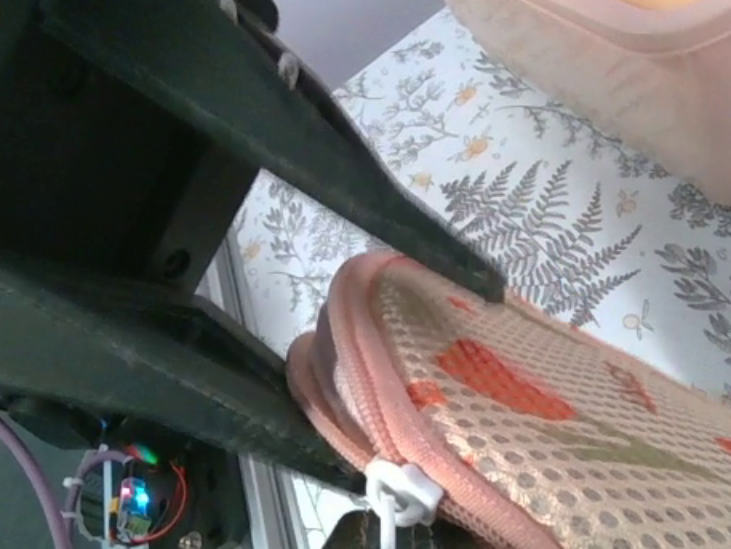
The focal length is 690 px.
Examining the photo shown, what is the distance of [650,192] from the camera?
375 millimetres

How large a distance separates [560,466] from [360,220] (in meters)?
0.04

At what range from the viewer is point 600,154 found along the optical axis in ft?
1.34

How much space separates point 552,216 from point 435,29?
0.801 feet

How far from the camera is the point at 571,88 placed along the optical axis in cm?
39.1

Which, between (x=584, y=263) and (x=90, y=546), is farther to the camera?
(x=90, y=546)

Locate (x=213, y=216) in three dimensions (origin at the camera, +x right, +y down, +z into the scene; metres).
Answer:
(-0.035, -0.013, 0.160)

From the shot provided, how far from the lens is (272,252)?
0.54m

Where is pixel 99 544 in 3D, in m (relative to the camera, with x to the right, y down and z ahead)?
(-0.178, 0.181, 0.458)

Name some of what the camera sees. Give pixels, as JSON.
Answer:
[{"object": "laundry bag", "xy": [669, 472]}]

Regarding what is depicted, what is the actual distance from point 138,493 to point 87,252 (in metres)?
0.35

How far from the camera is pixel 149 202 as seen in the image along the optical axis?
5.84 inches

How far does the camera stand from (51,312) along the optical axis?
4.07 inches

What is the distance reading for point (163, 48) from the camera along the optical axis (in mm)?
102

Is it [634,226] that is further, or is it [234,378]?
[634,226]

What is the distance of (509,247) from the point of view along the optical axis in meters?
0.41

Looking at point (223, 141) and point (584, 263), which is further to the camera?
point (584, 263)

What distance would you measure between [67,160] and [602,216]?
31.9 cm
